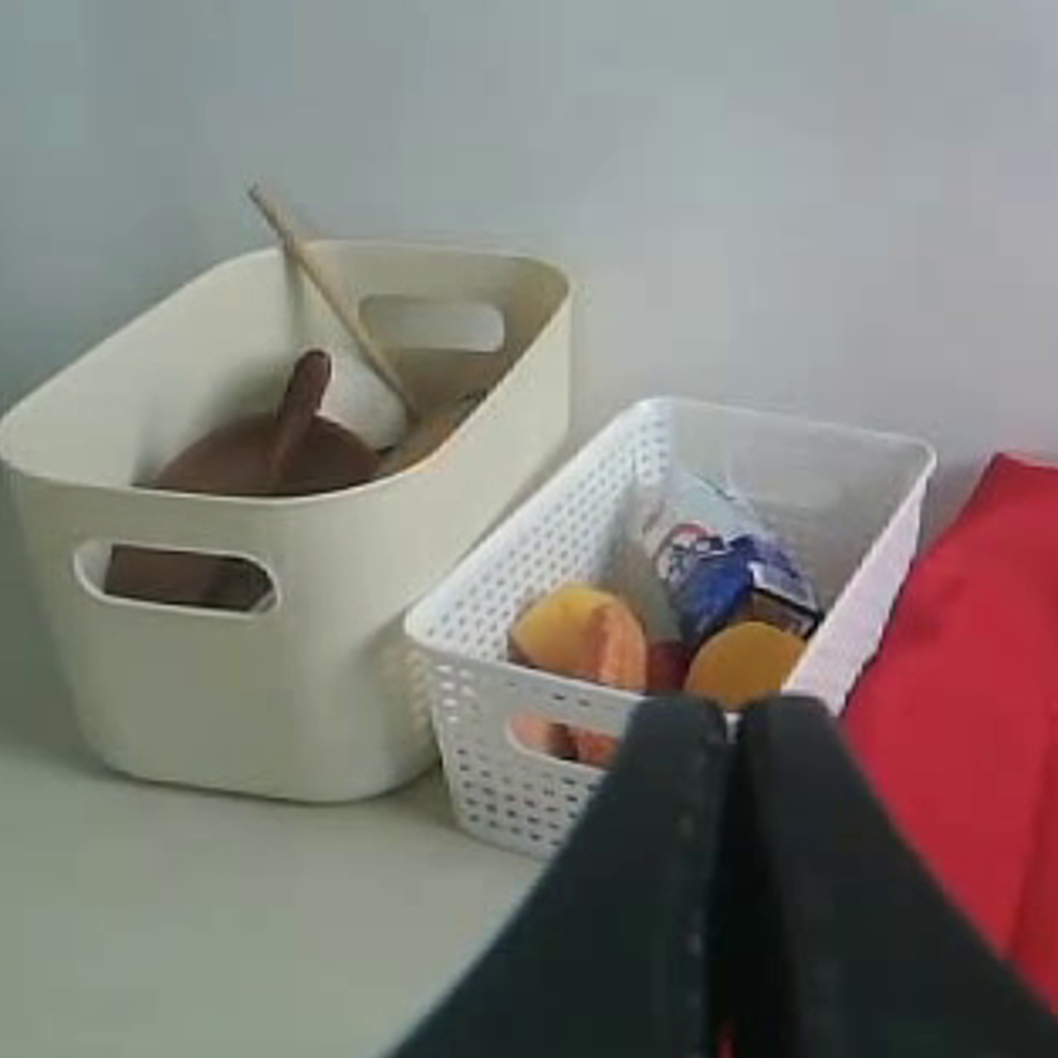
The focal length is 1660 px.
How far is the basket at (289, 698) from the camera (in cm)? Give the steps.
Actual size: about 16.9 cm
Edges: (13, 492), (477, 534)
Size in pixels = sqrt((477 - 13)^2 + (534 - 492)^2) = 466 px
Depth = focal length * actual size / size in pixels = 1660 * 16.9 / 466 = 60.2 cm
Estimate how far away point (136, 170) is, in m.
0.852
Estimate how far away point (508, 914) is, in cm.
60.0
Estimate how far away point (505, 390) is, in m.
0.666
